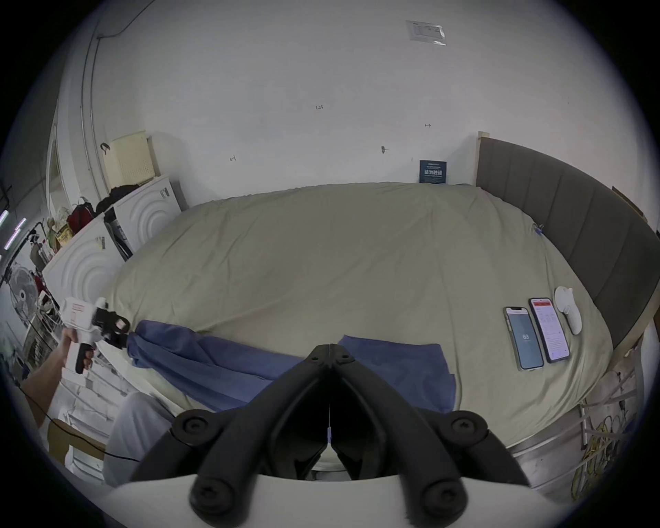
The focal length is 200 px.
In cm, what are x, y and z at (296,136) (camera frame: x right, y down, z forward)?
(-20.3, -76.3, 100.1)

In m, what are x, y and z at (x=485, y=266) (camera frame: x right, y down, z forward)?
(0.391, 0.006, 0.392)

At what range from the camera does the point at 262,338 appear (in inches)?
13.12

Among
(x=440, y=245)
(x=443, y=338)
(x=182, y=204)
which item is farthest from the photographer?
(x=182, y=204)

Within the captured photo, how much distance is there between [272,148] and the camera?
1056mm

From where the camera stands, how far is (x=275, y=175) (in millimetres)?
1166

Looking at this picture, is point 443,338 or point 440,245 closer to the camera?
point 443,338

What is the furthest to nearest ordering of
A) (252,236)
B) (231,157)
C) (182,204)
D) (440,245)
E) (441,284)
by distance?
(182,204)
(231,157)
(252,236)
(440,245)
(441,284)

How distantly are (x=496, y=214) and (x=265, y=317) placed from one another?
2.751 ft

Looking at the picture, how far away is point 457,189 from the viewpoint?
81.2 centimetres

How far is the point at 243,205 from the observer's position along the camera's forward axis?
0.983 m

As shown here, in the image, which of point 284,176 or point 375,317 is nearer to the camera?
point 375,317

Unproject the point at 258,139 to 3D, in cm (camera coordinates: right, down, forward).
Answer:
(-45.7, -79.4, 102.2)

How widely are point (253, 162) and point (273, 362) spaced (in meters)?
1.254

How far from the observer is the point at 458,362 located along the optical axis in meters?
0.246

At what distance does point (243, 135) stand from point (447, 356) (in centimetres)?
145.3

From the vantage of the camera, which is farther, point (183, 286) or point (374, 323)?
point (183, 286)

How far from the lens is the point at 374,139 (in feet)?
3.137

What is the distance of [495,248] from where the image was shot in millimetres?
432

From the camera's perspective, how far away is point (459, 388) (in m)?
0.213

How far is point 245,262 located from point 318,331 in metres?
0.322

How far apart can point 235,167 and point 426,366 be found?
1469mm

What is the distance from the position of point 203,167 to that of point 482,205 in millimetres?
1758
